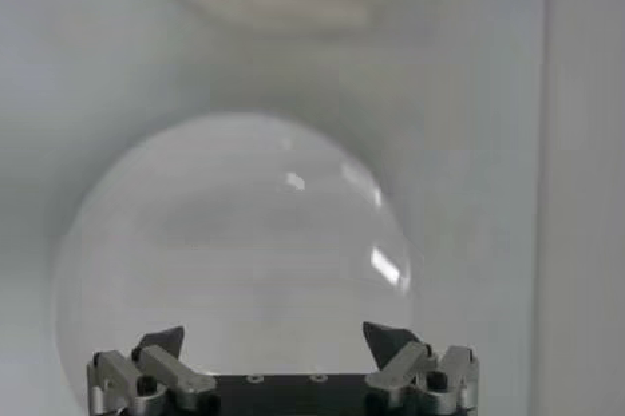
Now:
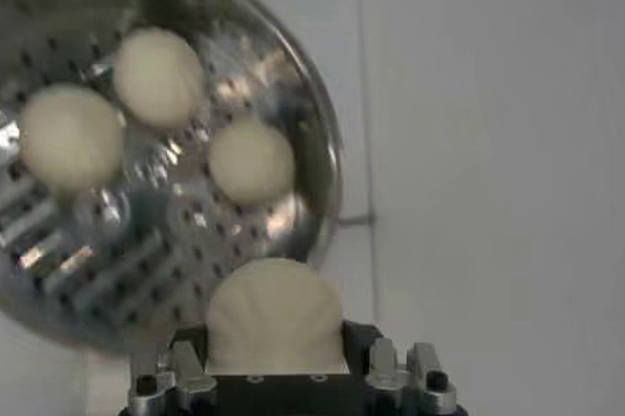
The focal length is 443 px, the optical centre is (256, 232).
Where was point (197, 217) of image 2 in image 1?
out of view
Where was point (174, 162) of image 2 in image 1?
out of view
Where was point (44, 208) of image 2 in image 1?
out of view
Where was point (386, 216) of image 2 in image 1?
out of view
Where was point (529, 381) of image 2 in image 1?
out of view
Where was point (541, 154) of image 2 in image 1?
out of view
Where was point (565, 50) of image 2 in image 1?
out of view
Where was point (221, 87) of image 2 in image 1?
out of view
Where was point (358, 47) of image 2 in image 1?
out of view
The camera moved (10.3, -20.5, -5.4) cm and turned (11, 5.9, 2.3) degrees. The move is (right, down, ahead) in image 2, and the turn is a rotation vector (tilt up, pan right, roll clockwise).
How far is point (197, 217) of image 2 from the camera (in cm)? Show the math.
In image 1: out of view, so can't triangulate
Depth by eye ≈ 38.2 cm
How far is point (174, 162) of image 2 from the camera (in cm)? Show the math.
In image 1: out of view, so can't triangulate
Depth by eye ≈ 38.5 cm
